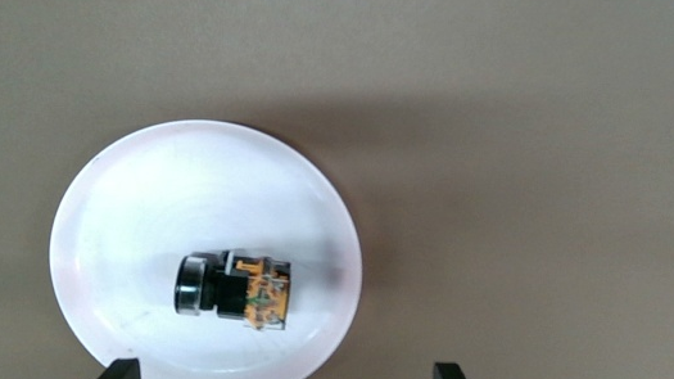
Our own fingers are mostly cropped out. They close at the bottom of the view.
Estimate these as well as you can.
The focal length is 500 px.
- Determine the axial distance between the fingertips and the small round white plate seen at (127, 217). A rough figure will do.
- 15 centimeters
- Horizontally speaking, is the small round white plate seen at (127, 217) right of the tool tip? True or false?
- false
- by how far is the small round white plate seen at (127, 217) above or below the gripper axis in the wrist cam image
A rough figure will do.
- up by 3 centimeters
